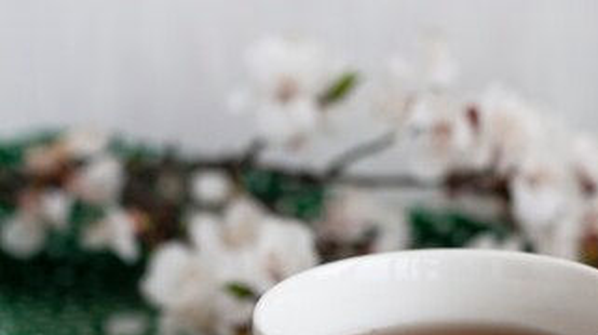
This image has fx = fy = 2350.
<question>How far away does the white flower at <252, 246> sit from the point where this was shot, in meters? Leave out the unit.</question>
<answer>0.76</answer>
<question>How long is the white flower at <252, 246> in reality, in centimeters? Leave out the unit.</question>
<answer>4</answer>
